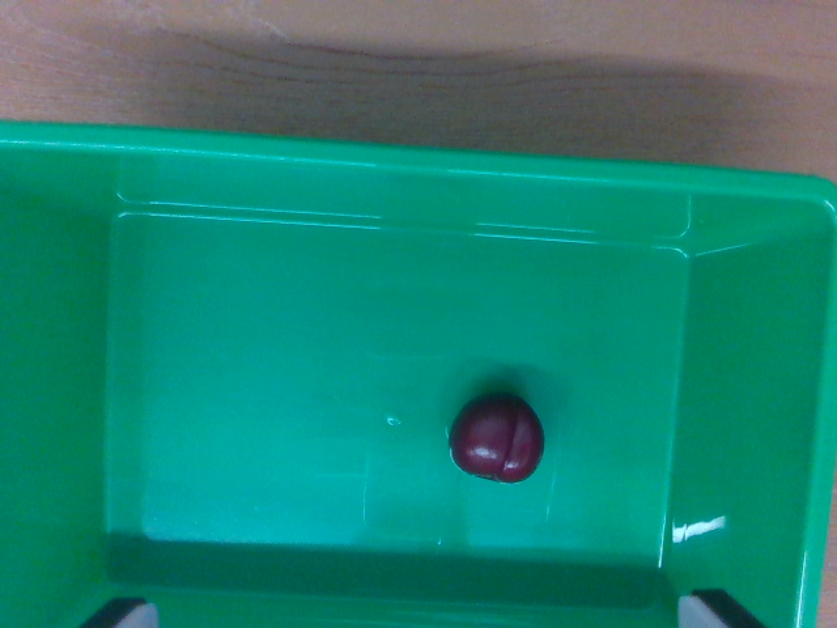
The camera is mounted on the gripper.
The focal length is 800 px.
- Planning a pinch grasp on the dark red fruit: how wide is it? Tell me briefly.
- Roughly 5.3 cm.
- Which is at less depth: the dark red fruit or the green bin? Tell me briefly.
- Closer: the green bin
